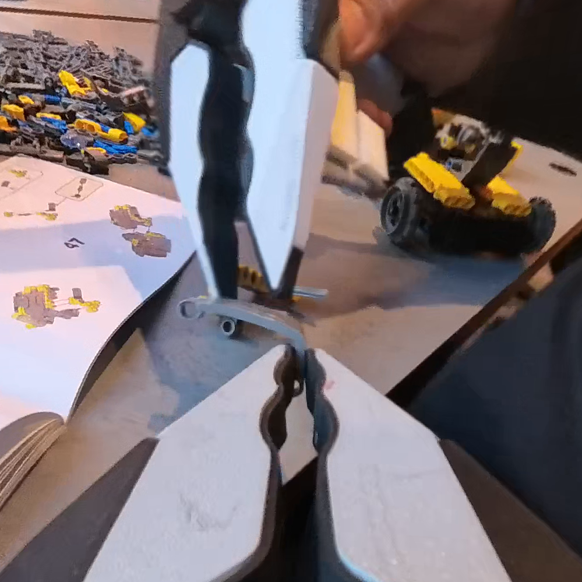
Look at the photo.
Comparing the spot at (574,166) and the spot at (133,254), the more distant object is the spot at (574,166).
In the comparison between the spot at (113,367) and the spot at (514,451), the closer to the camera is the spot at (514,451).
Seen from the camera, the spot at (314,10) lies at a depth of 149 millimetres.
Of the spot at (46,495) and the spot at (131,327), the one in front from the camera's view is the spot at (46,495).
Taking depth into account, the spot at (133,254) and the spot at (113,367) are 79 millimetres apart.
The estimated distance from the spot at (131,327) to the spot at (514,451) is 159 millimetres.
